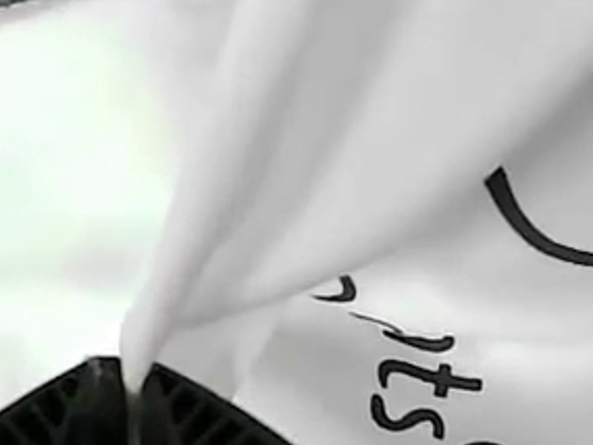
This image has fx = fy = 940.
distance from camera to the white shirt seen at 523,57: 15 centimetres
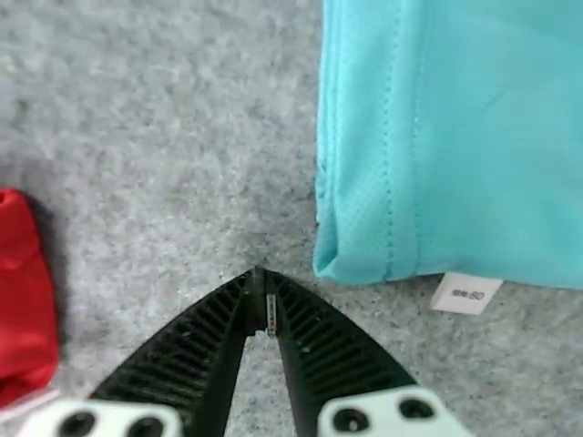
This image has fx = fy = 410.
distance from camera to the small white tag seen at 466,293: 12 centimetres
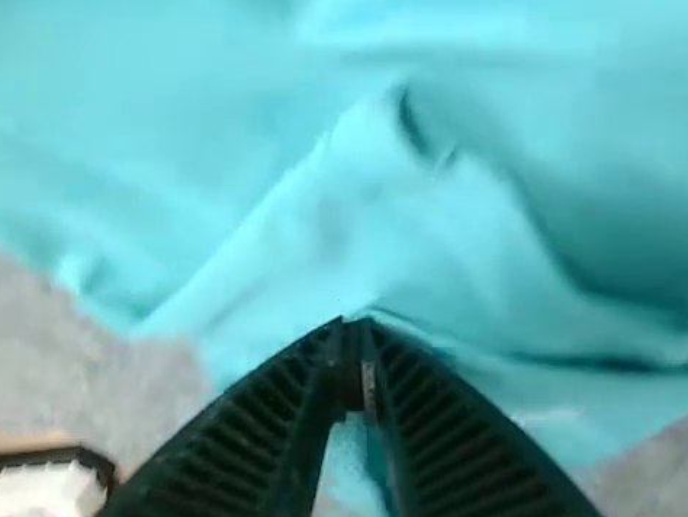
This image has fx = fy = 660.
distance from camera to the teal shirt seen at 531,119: 12 centimetres
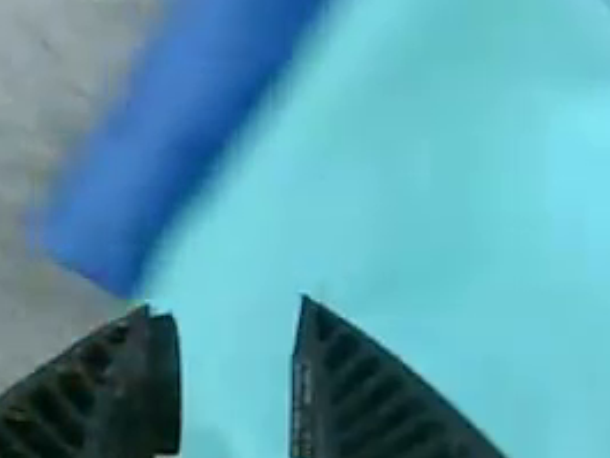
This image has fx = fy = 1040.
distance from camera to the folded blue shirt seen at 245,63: 23 centimetres
